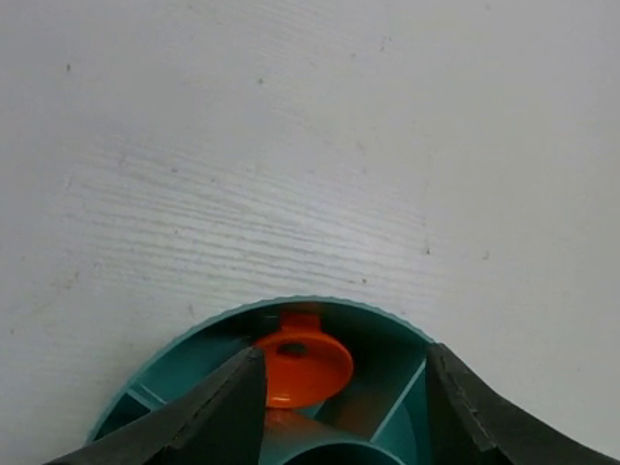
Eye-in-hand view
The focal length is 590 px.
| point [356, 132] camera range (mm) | 316 |
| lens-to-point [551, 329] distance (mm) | 329 |
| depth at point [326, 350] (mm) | 230 |
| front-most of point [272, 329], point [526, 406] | point [272, 329] |
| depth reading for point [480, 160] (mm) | 336 |
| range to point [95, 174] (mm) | 274 |
